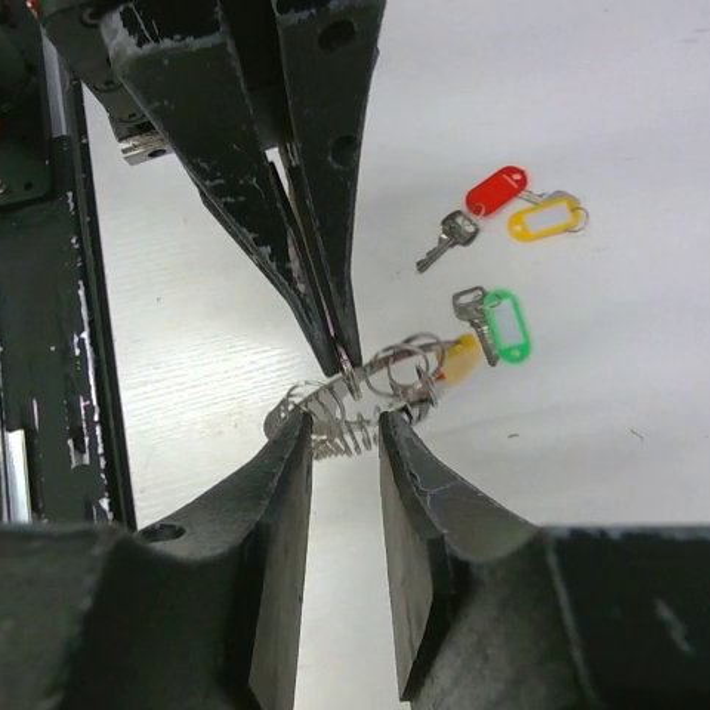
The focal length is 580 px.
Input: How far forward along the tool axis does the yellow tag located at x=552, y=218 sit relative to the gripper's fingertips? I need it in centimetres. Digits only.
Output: 23.0
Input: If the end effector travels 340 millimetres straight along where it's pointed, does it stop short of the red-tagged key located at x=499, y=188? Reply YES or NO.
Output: NO
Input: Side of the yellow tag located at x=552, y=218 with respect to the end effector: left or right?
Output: right
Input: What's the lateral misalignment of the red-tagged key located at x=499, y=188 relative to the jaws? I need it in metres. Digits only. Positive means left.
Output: -0.101
